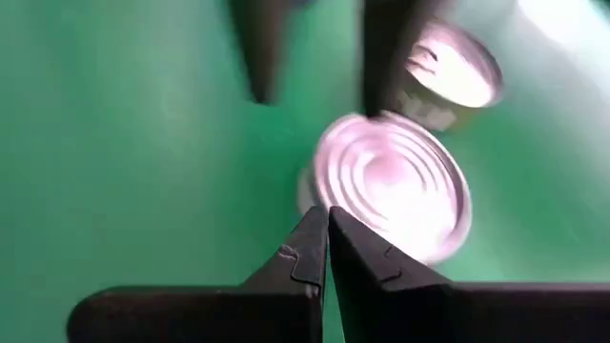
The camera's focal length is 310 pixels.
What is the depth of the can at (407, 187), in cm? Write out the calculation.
Real size ~ 8.4 cm
Endpoints: (316, 149), (471, 214)
Apparent size = sqrt((471 - 316)**2 + (214 - 149)**2) = 168 px
Depth = focal length * real size / apparent size = 310 * 8.4 / 168 = 15.5 cm
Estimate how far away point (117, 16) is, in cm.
21.3
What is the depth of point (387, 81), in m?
0.126
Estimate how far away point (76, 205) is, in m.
0.145
